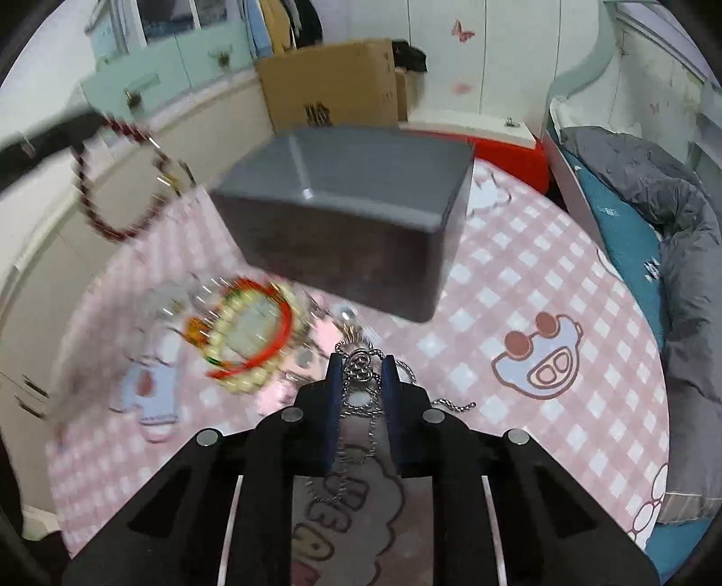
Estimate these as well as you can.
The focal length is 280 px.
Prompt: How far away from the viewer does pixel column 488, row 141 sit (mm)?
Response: Looks like 1041 mm.

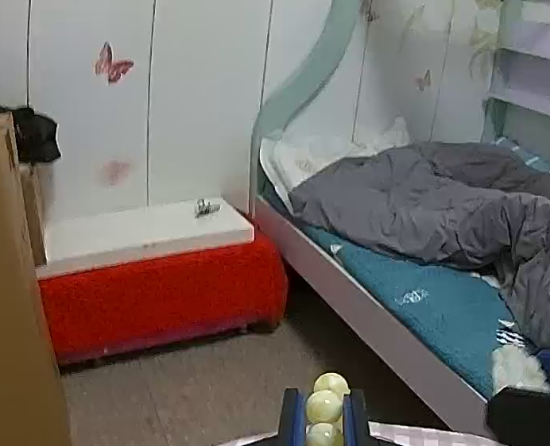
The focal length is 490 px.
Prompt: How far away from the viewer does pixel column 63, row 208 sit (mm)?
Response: Looks like 1523 mm.

